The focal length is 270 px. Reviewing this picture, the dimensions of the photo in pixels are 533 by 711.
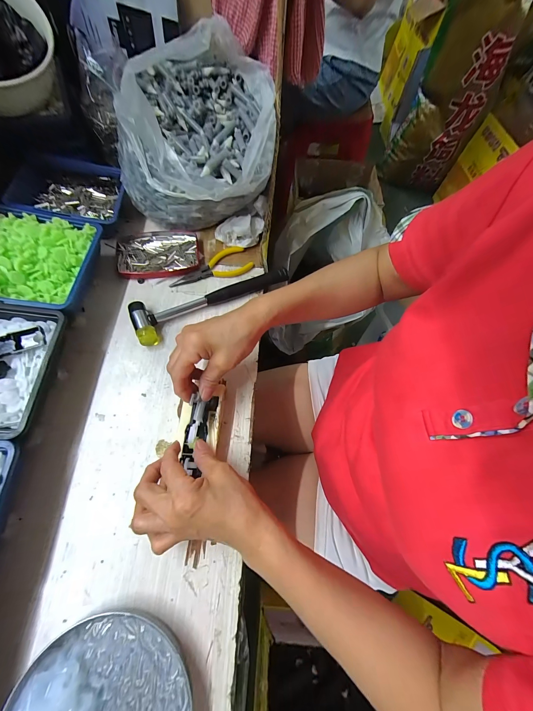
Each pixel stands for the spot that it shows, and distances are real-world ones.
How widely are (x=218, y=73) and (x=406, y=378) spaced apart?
19.78 inches

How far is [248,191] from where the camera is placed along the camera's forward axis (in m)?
0.37

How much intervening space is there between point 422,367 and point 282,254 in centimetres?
45.7

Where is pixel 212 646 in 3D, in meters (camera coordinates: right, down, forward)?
(-0.049, 0.265, 0.246)

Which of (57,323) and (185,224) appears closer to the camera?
(57,323)

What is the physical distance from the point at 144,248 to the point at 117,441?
293mm

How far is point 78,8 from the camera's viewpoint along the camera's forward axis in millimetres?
389

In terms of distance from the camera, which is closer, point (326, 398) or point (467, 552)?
point (467, 552)

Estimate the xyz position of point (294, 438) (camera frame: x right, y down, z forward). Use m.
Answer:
(0.050, 0.148, 0.483)

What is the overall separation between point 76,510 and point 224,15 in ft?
2.08

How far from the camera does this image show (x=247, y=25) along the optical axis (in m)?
0.37

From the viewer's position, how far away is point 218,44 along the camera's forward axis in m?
0.37

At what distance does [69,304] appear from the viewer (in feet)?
1.06

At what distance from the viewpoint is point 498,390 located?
0.17m

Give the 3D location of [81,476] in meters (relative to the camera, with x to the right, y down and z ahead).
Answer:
(-0.202, 0.132, 0.295)

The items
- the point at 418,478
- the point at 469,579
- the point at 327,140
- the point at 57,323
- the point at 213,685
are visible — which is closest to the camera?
the point at 469,579

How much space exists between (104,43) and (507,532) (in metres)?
0.75

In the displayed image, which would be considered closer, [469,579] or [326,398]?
[469,579]

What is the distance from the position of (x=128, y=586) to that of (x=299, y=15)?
0.66m

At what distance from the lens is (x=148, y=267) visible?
1.336 ft

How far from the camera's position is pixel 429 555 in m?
0.18

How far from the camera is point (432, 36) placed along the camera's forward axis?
1.24 metres

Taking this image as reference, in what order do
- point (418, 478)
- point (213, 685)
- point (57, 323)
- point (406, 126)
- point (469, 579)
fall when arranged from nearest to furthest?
point (469, 579)
point (418, 478)
point (213, 685)
point (57, 323)
point (406, 126)
